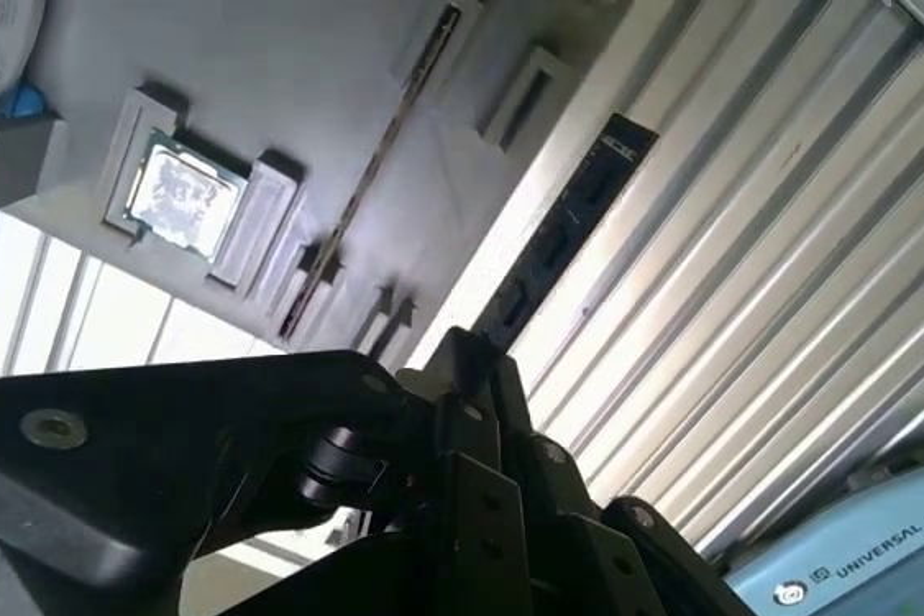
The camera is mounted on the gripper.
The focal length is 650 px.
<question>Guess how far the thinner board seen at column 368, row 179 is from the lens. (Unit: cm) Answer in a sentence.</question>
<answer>The estimated depth of the thinner board seen at column 368, row 179 from the camera is 25.1 cm.</answer>
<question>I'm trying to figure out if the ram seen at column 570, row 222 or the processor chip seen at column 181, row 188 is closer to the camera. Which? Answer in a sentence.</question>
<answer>In the comparison between the ram seen at column 570, row 222 and the processor chip seen at column 181, row 188, the closer to the camera is the ram.</answer>
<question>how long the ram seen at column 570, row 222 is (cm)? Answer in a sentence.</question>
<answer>The true length of the ram seen at column 570, row 222, not its pixel size, is 5.5 cm.</answer>
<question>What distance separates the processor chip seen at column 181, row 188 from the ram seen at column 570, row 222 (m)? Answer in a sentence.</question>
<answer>The real-world distance between the processor chip seen at column 181, row 188 and the ram seen at column 570, row 222 is approximately 0.169 m.</answer>
